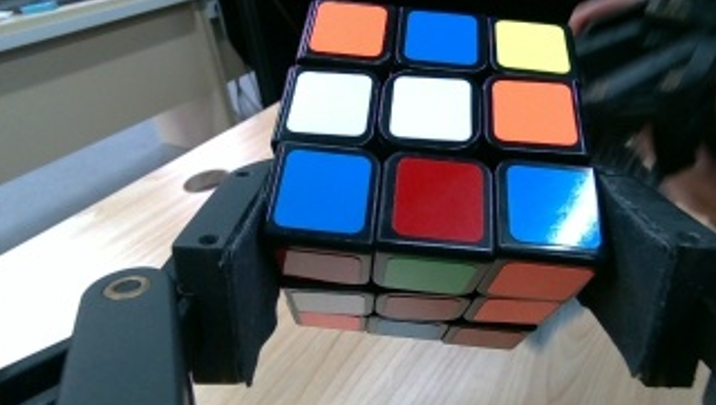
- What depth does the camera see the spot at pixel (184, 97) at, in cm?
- Its depth is about 178.9 centimetres.
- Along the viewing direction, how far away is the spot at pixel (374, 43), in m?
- Roughly 0.105 metres.
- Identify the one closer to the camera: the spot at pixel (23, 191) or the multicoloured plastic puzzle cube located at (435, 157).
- The multicoloured plastic puzzle cube located at (435, 157), I think.
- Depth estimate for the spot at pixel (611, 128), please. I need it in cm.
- The spot at pixel (611, 128) sits about 16.6 centimetres away.
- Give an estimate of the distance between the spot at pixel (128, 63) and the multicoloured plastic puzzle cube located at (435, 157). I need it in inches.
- Looks like 68.9 inches.
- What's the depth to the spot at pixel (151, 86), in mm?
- That's 1673 millimetres.
